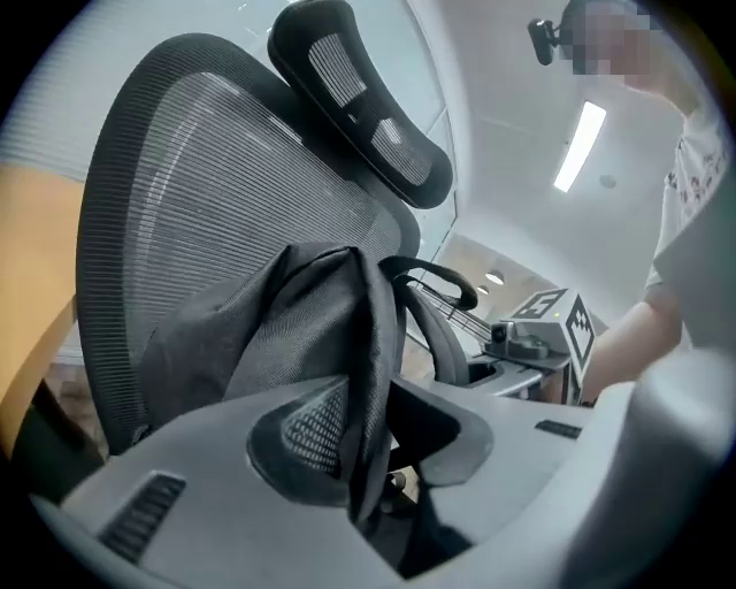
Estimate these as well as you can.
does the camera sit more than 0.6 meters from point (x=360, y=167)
No
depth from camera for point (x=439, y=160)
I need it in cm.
26.9 centimeters
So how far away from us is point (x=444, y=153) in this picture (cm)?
27.1 centimeters
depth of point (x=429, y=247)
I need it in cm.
244.8 centimeters
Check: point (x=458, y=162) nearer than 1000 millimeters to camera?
No
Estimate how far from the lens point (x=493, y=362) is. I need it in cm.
13.7 centimeters
